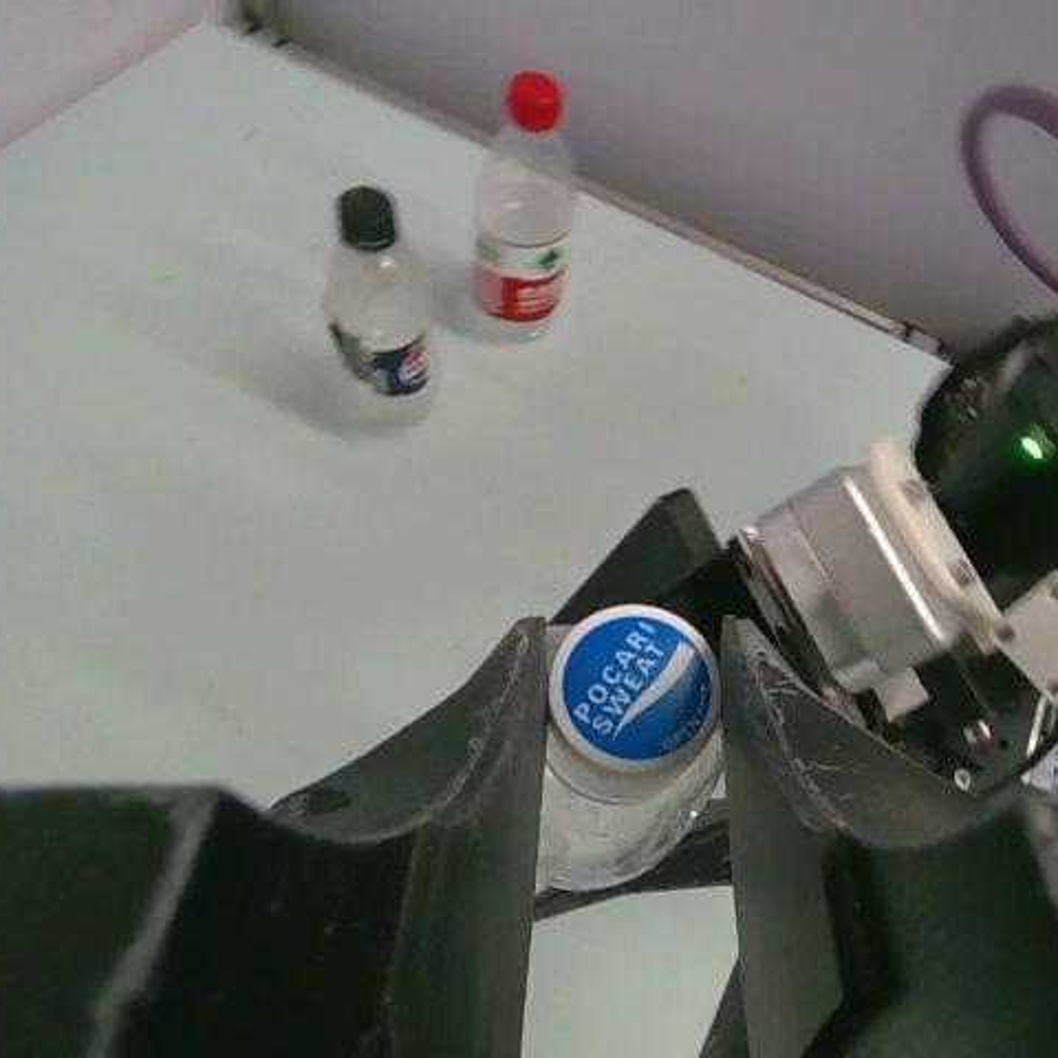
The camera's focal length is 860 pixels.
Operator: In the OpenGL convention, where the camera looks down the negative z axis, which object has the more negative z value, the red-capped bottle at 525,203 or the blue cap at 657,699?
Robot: the red-capped bottle
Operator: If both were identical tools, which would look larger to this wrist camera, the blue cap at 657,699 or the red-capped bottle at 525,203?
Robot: the blue cap
